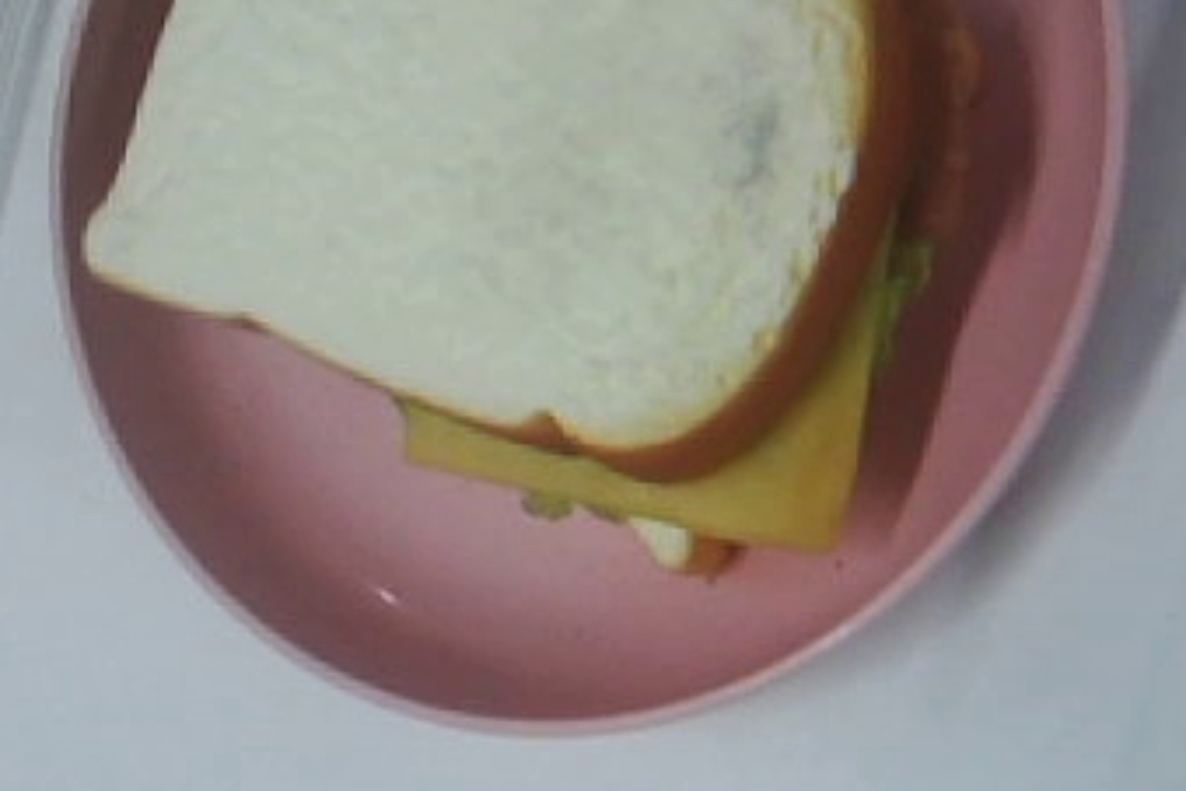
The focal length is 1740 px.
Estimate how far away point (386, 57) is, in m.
0.30
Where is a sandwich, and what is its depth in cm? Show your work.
Position in the image: (572, 145)
Endpoints: (170, 21), (912, 293)
Span in the image = √((912 − 170)² + (293 − 21)²) = 790 px
Actual span ≈ 13.7 cm
Depth = focal length × actual span ÷ span in the image = 1740 × 13.7 ÷ 790 = 30.2 cm
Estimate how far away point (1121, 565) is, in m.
0.32
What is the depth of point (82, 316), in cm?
33.8
